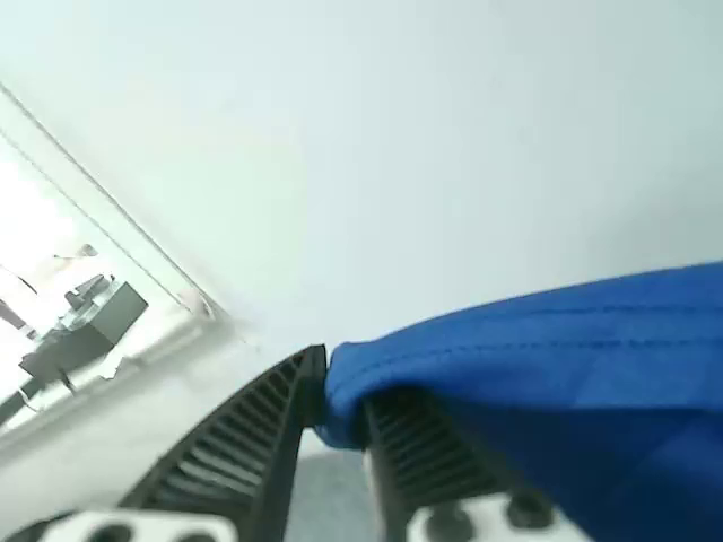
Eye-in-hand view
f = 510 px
depth of the point at column 244, row 457
I need it in cm.
Answer:
9.0
depth of the point at column 339, row 200
I need it in cm.
Answer:
50.8
depth of the point at column 446, row 494
I need it in cm.
Answer:
8.2
depth of the point at column 270, row 154
I need it in cm.
Answer:
49.0
depth of the point at column 207, row 140
I need it in cm.
Answer:
48.9
depth of the point at column 334, row 514
I need it in cm.
Answer:
59.5
